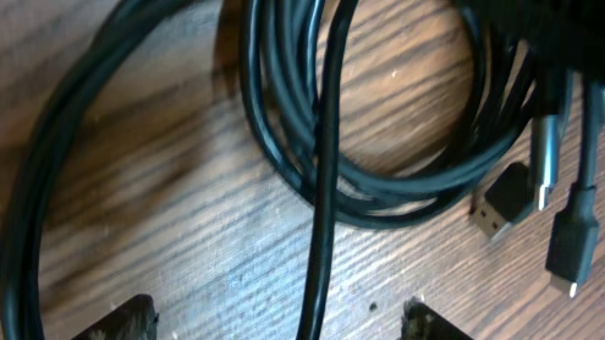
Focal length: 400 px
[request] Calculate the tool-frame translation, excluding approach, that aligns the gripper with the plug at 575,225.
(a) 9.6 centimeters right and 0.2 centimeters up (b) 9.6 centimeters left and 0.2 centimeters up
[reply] a
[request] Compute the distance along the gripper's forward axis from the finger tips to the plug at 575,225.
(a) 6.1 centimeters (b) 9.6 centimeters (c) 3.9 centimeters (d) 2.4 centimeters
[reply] c
